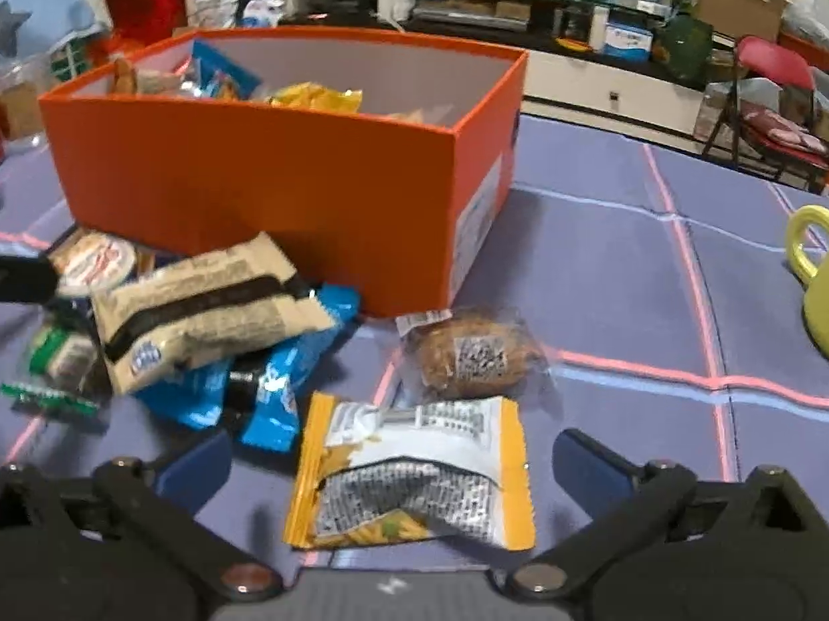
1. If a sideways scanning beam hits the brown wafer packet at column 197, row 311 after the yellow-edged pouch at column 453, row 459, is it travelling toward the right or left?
Left
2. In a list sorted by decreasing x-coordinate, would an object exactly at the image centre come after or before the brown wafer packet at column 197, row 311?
Before
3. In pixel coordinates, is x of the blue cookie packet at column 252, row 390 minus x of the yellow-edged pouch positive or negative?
Negative
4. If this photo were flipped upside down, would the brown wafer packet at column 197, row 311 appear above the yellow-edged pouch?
No
